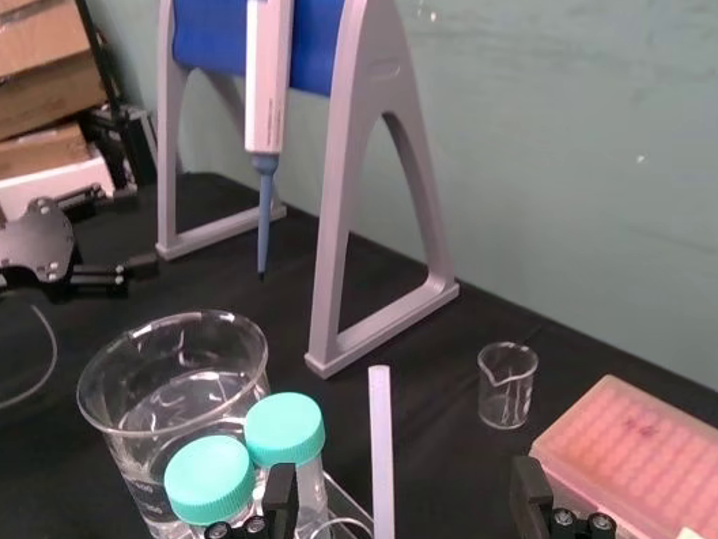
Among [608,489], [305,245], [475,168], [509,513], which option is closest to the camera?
[608,489]

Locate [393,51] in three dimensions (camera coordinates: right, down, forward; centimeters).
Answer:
(2.3, -14.3, 35.6)

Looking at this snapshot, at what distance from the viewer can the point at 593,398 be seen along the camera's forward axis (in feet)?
1.033

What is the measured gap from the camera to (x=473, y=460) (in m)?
0.349

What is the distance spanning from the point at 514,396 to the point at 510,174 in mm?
473

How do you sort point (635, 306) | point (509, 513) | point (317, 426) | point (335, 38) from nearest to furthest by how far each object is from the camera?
1. point (317, 426)
2. point (509, 513)
3. point (335, 38)
4. point (635, 306)

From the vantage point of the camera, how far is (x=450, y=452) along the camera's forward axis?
0.356 m

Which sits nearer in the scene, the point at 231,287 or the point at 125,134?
the point at 231,287

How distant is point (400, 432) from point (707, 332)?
47.4 centimetres

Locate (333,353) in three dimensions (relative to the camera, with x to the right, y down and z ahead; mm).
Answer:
(-20, 67, 425)

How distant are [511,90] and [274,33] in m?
0.424

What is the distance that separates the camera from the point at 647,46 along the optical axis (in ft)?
1.841

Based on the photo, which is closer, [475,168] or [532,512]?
[532,512]

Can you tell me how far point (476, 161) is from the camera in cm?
79.3

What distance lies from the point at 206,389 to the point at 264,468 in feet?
0.326

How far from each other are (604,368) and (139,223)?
0.578 m

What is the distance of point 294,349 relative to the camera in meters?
0.461

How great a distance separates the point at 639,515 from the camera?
25.0 cm

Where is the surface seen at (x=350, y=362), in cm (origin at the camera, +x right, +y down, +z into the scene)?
(-0.7, 7.6, 43.6)

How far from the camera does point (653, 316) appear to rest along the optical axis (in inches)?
26.72

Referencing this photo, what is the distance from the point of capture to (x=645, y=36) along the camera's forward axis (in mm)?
560

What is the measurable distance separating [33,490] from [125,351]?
0.486 ft

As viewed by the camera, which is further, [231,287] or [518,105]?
[518,105]
